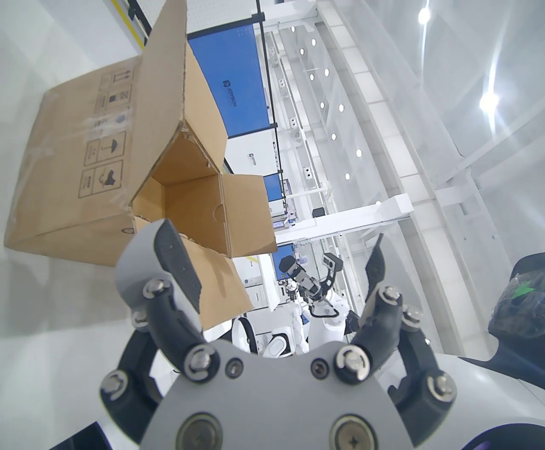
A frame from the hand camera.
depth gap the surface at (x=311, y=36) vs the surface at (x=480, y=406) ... 5.98 m
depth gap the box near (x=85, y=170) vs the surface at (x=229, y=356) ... 0.14 m
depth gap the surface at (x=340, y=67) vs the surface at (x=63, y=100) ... 5.45 m
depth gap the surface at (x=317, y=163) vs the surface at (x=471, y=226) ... 2.74 m
